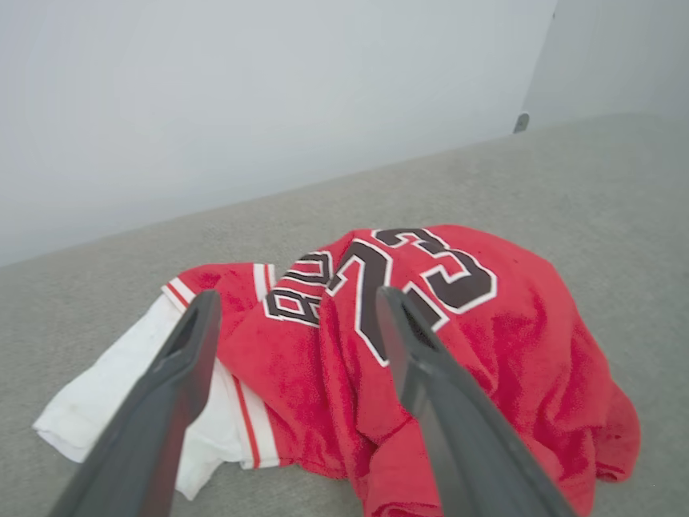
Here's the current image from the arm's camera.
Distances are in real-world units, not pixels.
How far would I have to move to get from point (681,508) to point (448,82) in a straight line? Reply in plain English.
Somewhere around 22.9 inches.
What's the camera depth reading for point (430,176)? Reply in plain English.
Approximately 18.0 inches.
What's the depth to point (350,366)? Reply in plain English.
That's 9.3 inches.
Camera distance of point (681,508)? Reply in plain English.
9.0 inches from the camera.
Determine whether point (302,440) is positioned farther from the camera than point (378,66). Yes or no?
No.
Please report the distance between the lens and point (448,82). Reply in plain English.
Estimated at 25.0 inches.
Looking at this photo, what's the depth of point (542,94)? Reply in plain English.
Roughly 32.2 inches.
